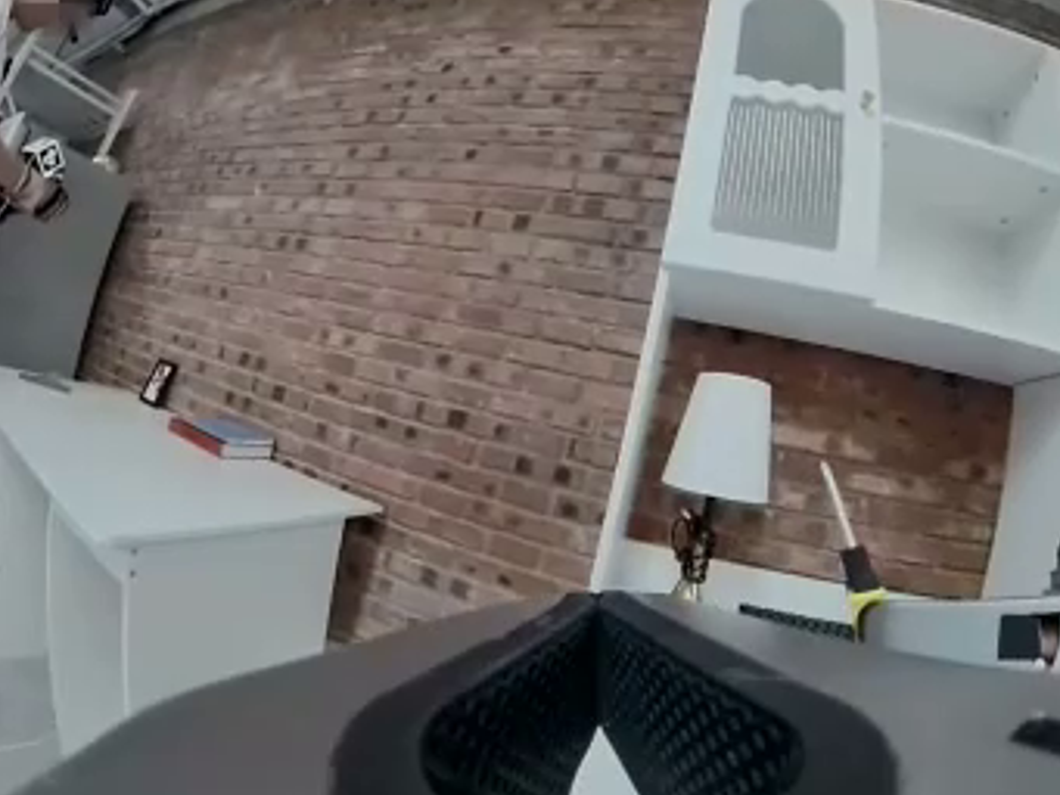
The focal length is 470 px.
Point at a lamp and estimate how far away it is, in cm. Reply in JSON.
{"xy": [719, 461], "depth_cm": 62.4}
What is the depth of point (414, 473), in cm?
100.0
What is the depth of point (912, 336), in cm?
66.5
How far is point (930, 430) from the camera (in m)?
0.819
